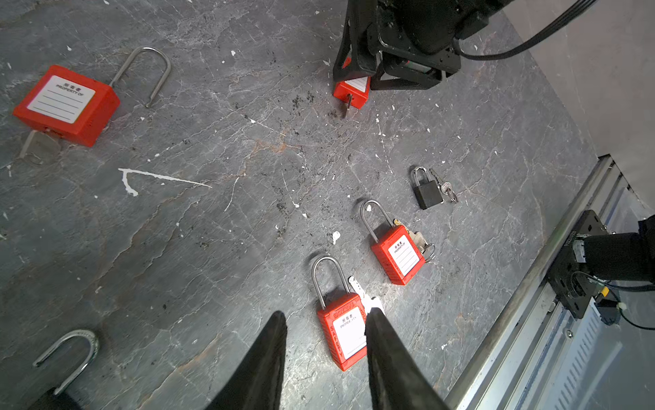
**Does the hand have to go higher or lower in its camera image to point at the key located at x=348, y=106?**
Up

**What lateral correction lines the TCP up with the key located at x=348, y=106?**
Right 3.1 centimeters

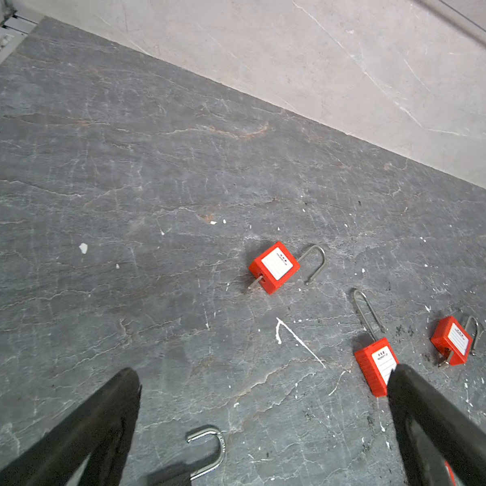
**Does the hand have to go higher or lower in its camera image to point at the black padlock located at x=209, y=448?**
Down

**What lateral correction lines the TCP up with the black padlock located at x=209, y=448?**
Left 4.3 centimeters

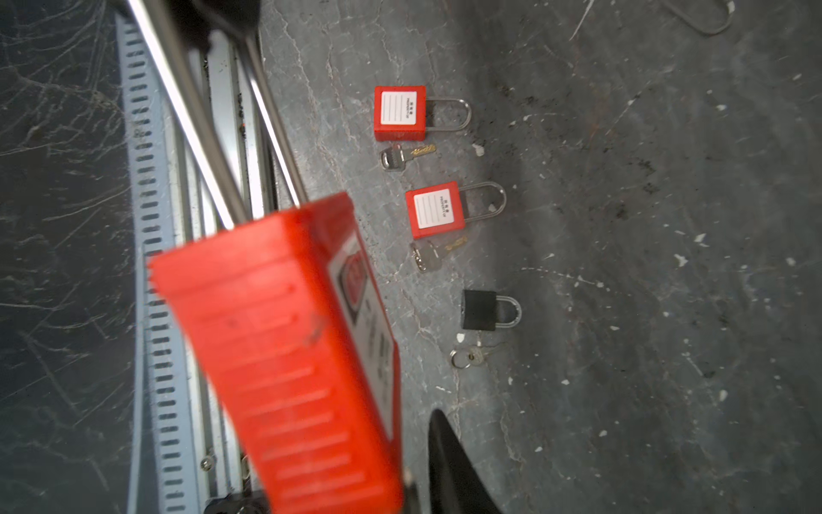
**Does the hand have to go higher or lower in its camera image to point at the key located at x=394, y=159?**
Up

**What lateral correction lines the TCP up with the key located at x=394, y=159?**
Right 0.4 centimeters

